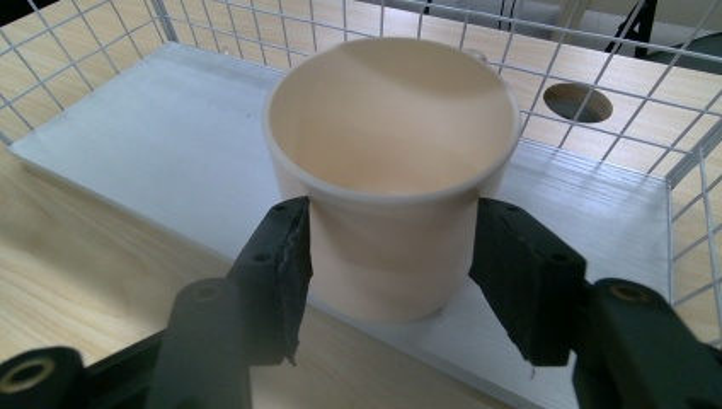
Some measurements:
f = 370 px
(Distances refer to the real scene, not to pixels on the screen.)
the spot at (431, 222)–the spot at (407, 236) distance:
0.7 cm
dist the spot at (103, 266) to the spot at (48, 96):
20.0 cm
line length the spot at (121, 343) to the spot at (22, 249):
9.8 cm
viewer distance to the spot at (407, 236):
9.4 cm
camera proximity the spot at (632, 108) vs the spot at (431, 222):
The spot at (431, 222)
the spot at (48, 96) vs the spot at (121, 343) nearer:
The spot at (121, 343)
